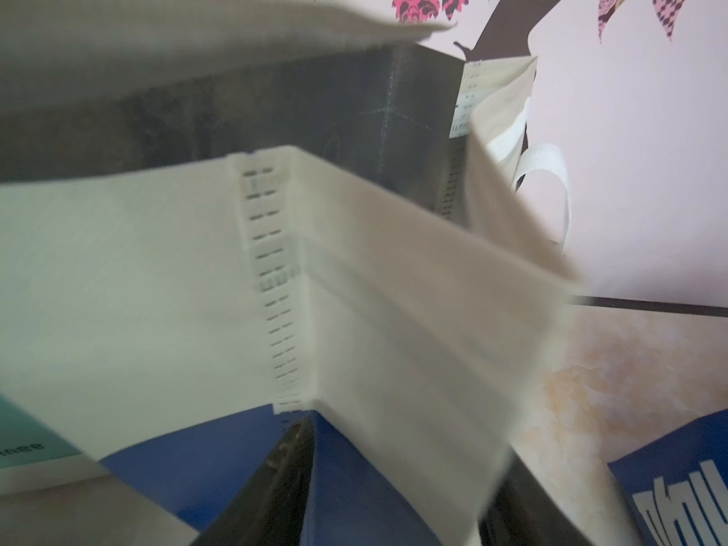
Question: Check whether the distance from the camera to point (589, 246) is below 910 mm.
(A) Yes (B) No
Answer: (A) Yes

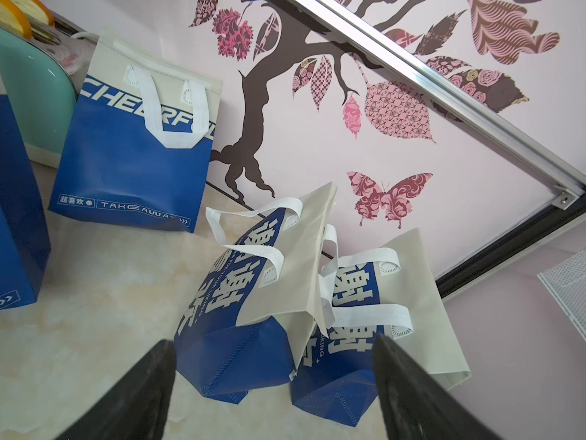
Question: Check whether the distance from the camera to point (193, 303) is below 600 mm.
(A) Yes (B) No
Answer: (A) Yes

